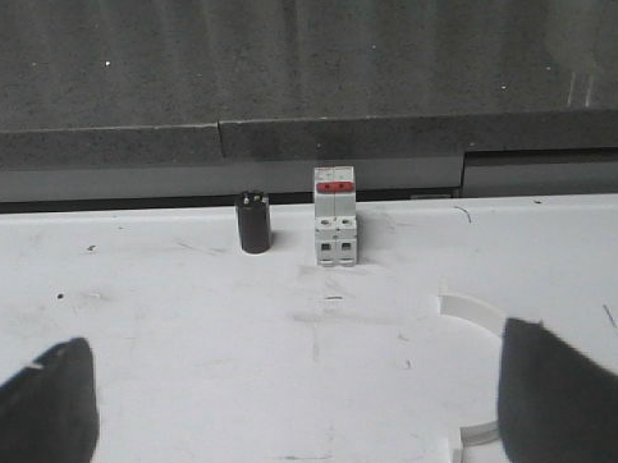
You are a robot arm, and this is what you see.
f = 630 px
In camera coordinates, pixel x=138, y=87 has a depth of 634 mm.
A string stretched from pixel x=201, y=150 to pixel x=329, y=312 would measure 198 mm.
The 3D distance between pixel x=44, y=244 and pixel x=297, y=70 comes to 303 mm.
Looking through the camera, pixel x=532, y=449 is about 108 mm away.
As the crow flies, pixel x=532, y=449 to pixel x=512, y=200 is 530 mm.
The camera's distance to pixel x=44, y=244 comes out to 594 mm.
The depth of pixel x=512, y=200 is 610 mm.
